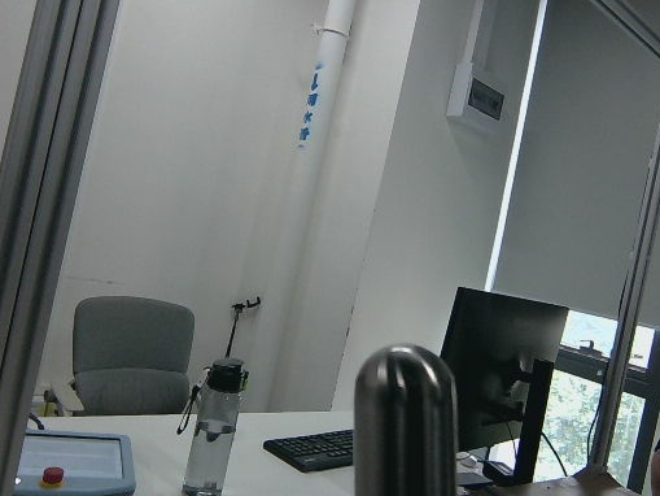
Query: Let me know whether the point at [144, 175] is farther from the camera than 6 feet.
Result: yes
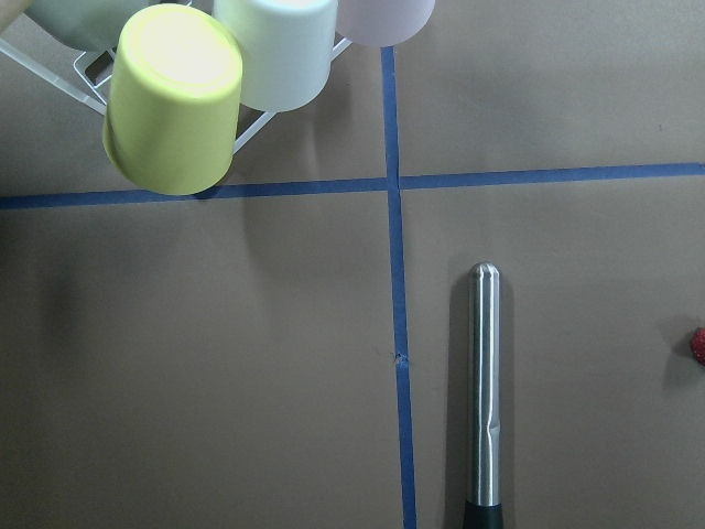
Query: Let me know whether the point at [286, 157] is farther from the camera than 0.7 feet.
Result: yes
